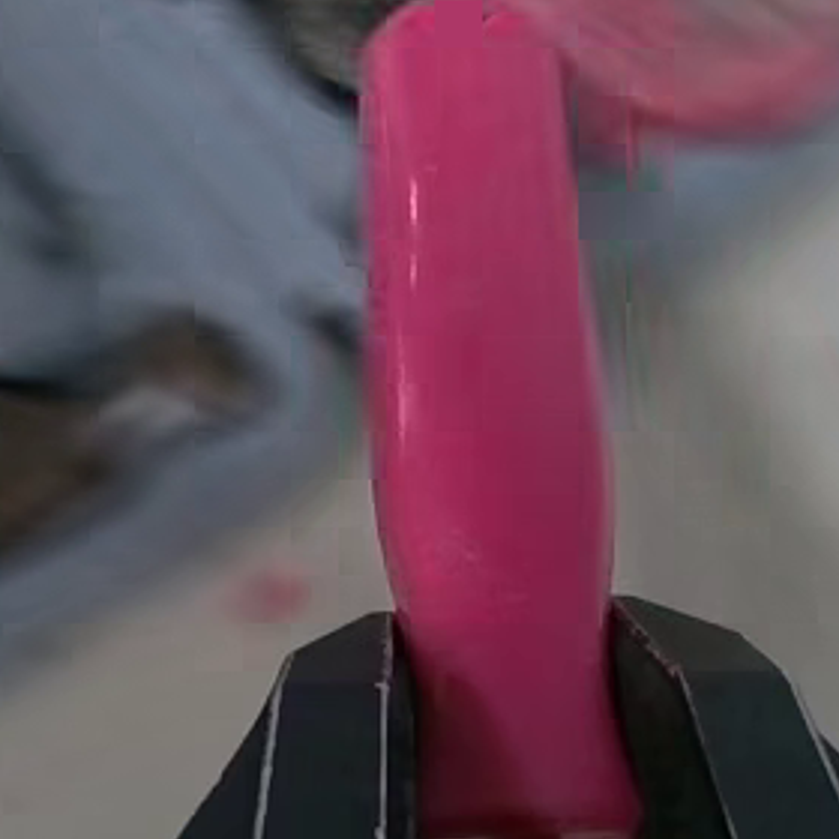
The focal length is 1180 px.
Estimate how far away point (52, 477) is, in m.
0.152
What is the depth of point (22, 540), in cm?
14.7
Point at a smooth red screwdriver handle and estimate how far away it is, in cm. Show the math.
Pixel: (483, 358)
Edges: (373, 443), (603, 424)
Apparent size = √((603 - 373)² + (443 - 424)²) = 231 px
Physical size ≈ 1.9 cm
Depth = focal length × physical size / apparent size = 1180 × 1.9 / 231 = 9.7 cm
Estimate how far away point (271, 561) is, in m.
0.162
